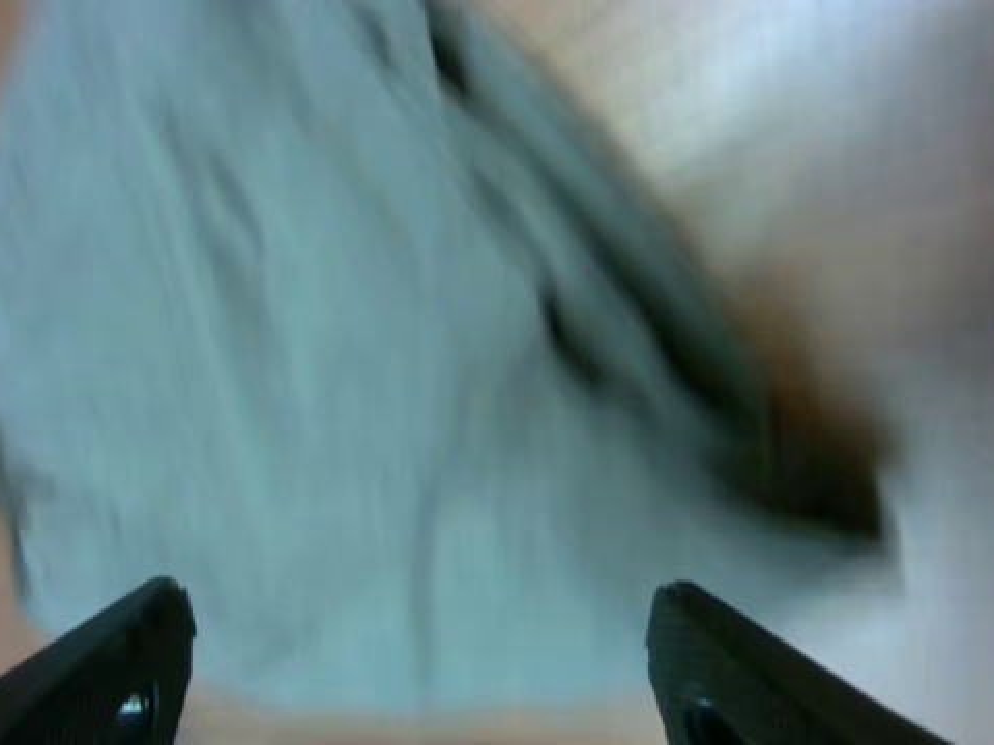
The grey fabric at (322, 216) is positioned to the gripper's left.
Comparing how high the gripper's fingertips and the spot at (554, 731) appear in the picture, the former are higher.
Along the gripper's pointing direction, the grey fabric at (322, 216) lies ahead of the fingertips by 151 mm.
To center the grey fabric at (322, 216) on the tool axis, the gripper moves 33 mm to the left and 25 mm up.
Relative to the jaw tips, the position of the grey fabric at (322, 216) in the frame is higher.
